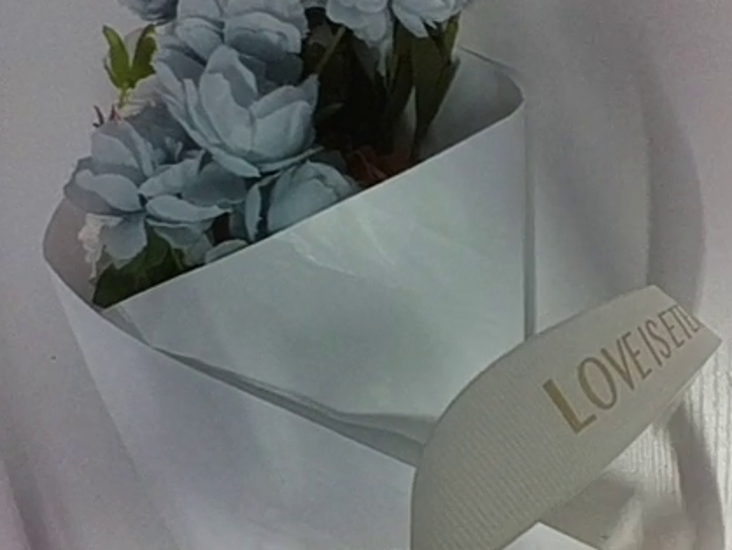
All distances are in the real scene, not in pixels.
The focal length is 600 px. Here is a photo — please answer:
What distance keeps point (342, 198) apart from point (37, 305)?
1.169ft

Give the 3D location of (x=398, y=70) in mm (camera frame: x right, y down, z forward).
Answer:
(13, -87, 246)

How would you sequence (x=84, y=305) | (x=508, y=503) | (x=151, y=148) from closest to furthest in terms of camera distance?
1. (x=508, y=503)
2. (x=151, y=148)
3. (x=84, y=305)

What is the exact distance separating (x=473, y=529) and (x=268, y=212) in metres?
0.145

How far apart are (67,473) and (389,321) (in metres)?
0.398

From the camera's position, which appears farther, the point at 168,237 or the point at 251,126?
the point at 168,237

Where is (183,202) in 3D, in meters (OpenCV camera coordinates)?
(-0.064, -0.025, 0.204)

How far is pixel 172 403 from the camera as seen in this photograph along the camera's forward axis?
0.267 metres

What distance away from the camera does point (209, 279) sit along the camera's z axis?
0.748 ft

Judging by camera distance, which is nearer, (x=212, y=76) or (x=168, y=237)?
(x=212, y=76)

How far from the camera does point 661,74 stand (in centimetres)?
20.3

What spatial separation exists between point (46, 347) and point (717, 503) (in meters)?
0.473

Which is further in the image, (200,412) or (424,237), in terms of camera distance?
(200,412)

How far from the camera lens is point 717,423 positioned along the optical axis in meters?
0.209

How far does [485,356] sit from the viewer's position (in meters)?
0.225

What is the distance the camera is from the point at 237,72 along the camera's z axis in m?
0.190

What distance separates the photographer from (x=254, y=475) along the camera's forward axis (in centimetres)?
26.3

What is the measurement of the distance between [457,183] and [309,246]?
0.056m

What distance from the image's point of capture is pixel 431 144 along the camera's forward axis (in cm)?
25.4

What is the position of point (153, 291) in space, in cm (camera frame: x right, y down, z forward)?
(-9.1, 0.7, 24.7)

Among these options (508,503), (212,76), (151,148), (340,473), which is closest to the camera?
(508,503)

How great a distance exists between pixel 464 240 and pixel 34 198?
0.373m

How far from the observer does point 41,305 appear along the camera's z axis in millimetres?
441
